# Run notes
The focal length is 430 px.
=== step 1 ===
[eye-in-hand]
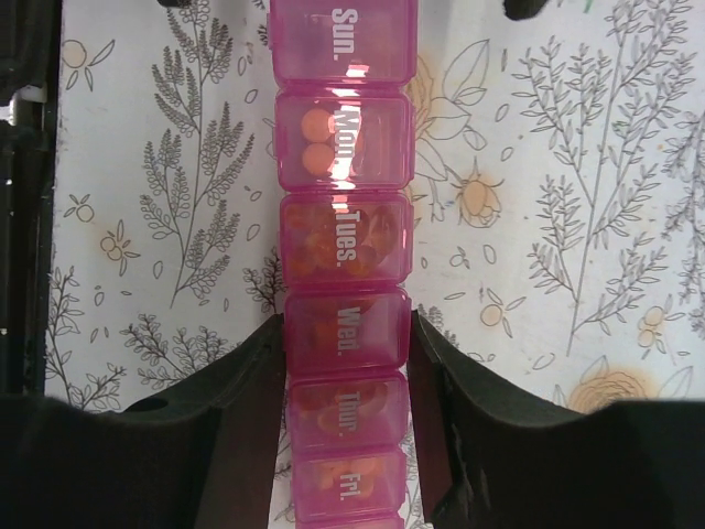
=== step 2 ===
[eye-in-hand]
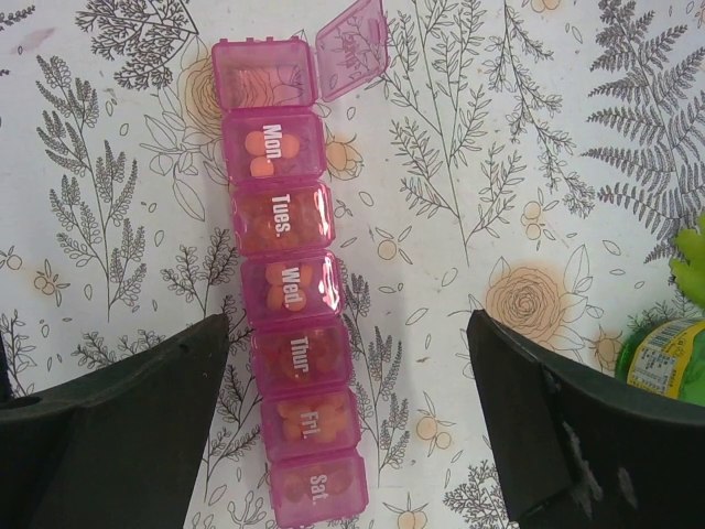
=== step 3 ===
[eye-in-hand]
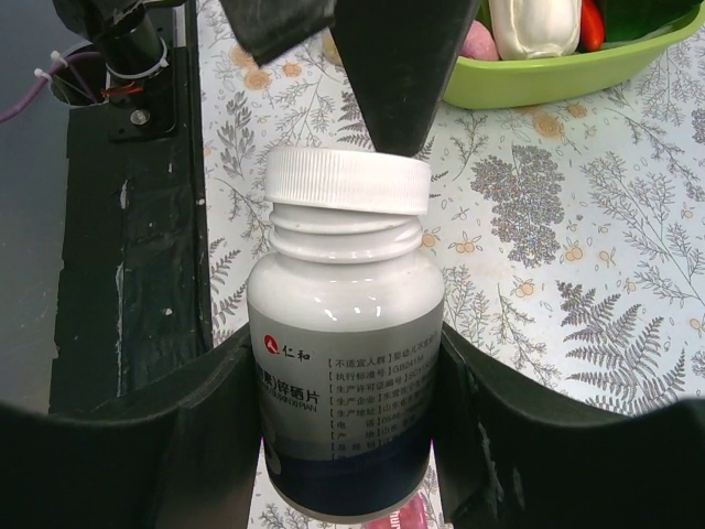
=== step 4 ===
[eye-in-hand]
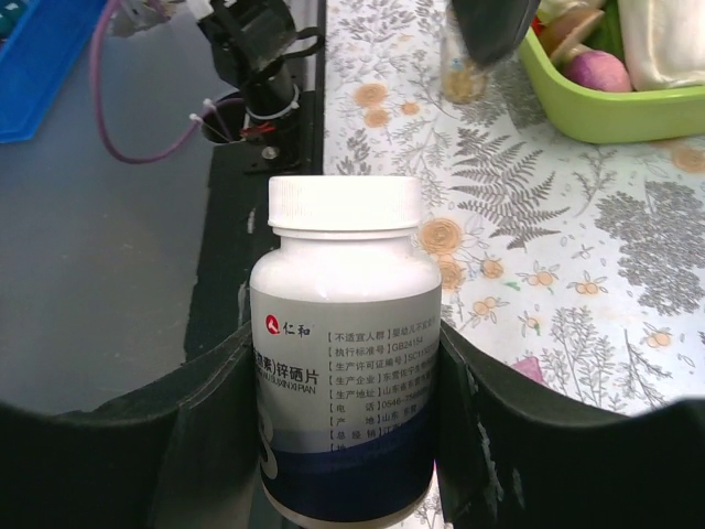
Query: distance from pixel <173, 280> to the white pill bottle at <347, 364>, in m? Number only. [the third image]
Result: 0.328
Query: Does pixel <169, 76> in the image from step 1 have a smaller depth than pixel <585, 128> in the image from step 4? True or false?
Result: true
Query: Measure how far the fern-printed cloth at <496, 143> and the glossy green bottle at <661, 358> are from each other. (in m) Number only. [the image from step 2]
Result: 0.126
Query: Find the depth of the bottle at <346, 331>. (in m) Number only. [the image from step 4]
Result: 0.094
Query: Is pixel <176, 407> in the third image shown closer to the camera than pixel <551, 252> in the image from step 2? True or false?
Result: true
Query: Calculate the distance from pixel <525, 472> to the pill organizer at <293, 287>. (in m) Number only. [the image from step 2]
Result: 0.105
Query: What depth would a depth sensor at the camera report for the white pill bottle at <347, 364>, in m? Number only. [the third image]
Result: 0.094
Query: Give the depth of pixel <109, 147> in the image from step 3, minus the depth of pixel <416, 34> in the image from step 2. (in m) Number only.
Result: 0.234
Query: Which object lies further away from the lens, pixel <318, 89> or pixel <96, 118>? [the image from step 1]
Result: pixel <96, 118>
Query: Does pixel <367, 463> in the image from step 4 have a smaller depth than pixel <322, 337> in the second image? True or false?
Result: true
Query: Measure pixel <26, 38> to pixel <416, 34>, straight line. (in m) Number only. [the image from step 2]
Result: 0.165
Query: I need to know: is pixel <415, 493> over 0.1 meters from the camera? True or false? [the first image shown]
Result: true
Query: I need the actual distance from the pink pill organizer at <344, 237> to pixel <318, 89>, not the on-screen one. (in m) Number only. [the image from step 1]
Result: 0.042
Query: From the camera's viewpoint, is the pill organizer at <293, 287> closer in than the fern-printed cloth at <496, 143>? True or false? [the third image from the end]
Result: true
